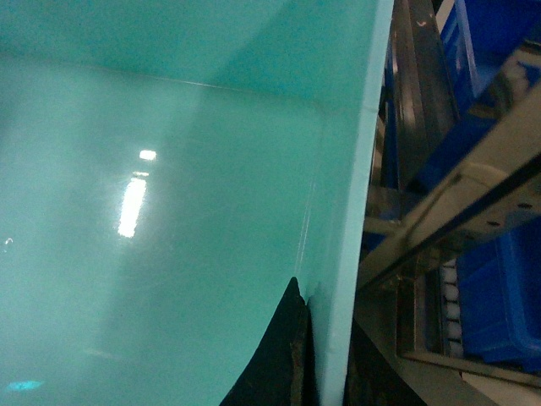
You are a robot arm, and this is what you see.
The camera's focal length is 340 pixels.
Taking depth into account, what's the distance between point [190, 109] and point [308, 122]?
They're about 0.065 m apart.
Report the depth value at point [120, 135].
Looks like 0.184 m.
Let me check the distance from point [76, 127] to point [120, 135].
0.025 m
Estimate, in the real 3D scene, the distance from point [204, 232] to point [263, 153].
I'd say 0.051 m.
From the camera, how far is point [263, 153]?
Estimated at 0.182 m.
